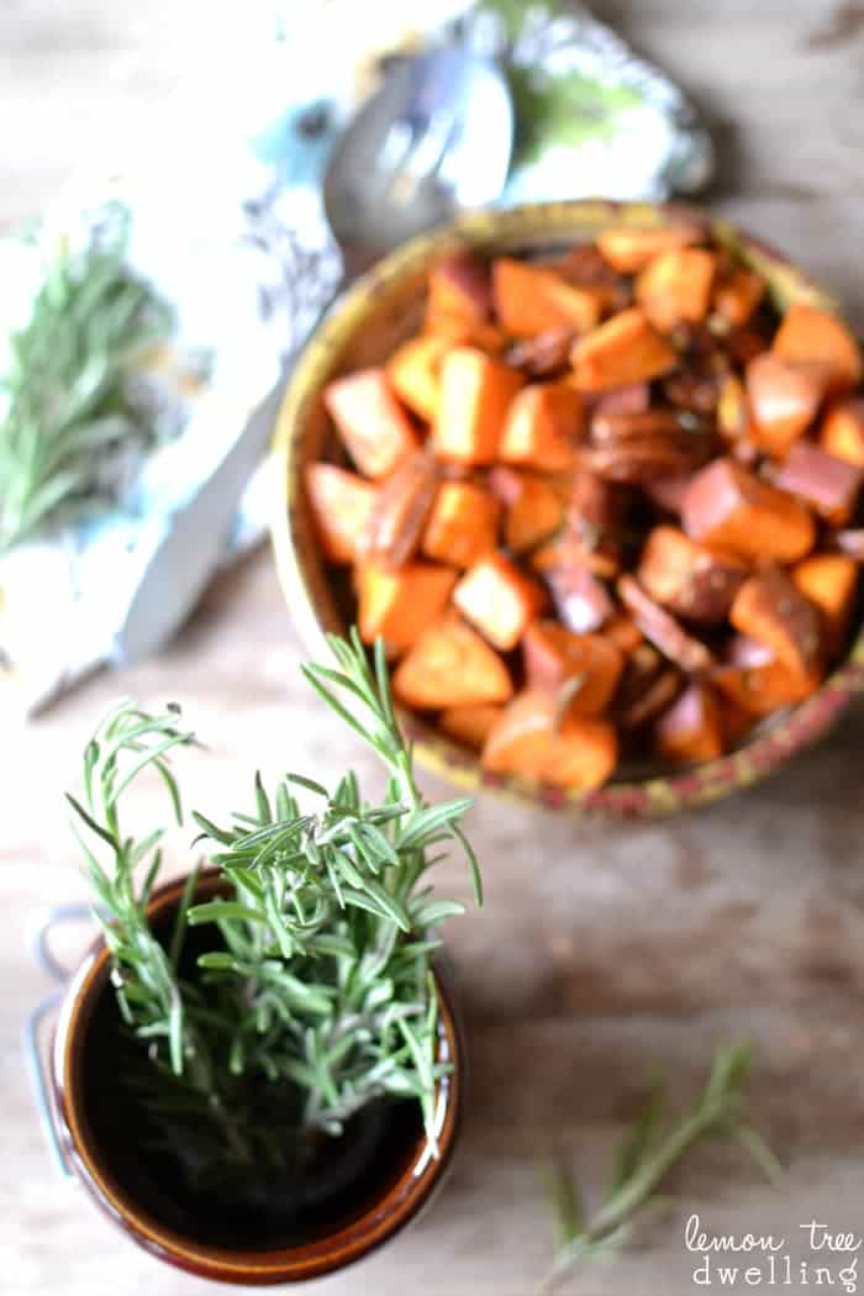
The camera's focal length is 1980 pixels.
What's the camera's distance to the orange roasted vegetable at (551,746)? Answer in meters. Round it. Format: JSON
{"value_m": 0.54}

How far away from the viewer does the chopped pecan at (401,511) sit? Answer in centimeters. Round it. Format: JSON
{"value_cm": 55}

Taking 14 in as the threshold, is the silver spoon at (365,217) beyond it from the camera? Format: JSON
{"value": true}

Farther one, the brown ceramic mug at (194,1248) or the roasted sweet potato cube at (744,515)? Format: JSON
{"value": "roasted sweet potato cube"}

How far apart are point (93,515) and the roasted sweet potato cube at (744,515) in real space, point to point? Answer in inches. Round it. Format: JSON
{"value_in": 8}

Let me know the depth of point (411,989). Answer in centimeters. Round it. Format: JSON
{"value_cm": 46}

